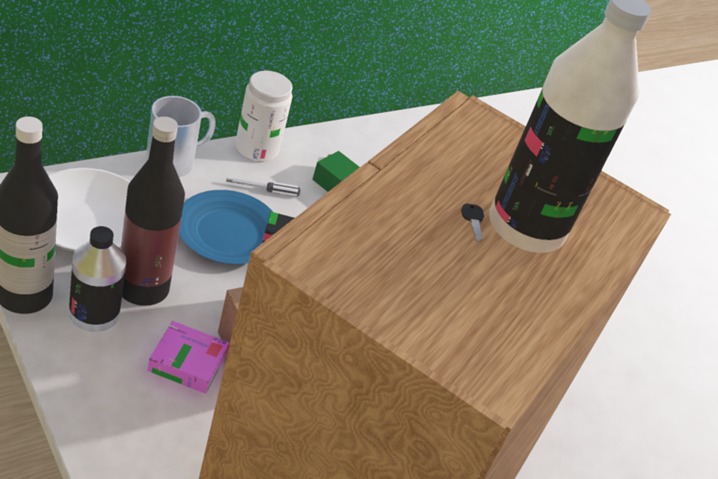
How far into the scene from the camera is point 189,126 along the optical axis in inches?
64.71

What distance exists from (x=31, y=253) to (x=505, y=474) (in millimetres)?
699

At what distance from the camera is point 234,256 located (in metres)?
1.598

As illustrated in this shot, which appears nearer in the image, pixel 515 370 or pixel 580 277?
pixel 515 370

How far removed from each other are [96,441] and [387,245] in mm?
649

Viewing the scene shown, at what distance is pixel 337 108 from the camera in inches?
95.93

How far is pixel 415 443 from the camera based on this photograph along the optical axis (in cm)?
79.1

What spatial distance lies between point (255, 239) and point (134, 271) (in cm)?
24.4

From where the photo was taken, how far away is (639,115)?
7.149 feet

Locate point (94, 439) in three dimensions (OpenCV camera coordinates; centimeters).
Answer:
(-33.3, 25.2, 132.3)

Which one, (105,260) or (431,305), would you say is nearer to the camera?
(431,305)

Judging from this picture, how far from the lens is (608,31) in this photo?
29.90 inches

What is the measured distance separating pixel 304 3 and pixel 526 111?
506mm

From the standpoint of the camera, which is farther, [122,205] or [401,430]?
[122,205]

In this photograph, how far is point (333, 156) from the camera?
1.781 m

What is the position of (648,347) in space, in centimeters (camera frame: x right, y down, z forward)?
(46.4, 17.3, 168.3)

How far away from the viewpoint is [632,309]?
5.706ft

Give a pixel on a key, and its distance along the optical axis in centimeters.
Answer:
[474,218], 88.3 centimeters

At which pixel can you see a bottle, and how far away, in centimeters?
[96,282], 137.8 centimeters
